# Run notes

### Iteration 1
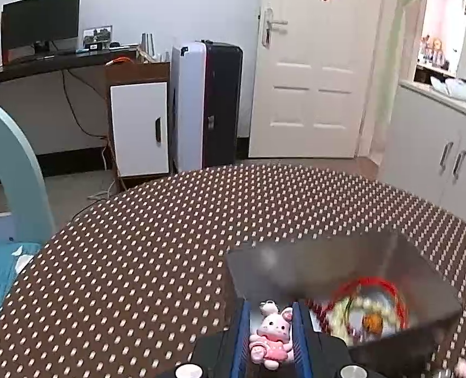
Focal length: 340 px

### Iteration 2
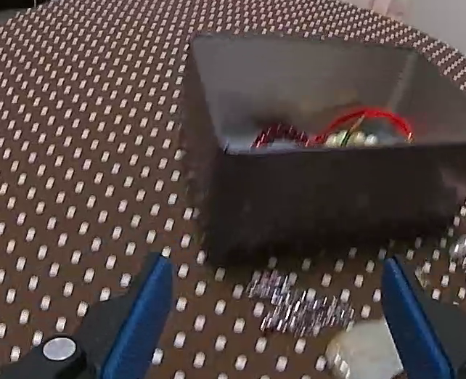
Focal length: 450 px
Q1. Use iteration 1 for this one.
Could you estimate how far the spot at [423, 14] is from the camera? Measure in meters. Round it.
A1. Looks like 2.1 m.

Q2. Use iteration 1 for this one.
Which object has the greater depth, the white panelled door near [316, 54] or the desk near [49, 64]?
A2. My answer is the white panelled door.

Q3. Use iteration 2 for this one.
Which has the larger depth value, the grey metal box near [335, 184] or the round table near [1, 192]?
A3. The round table is further away.

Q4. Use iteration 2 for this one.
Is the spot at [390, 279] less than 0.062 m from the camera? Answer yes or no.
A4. No.

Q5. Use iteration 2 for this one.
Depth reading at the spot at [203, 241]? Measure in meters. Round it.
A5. That's 0.2 m.

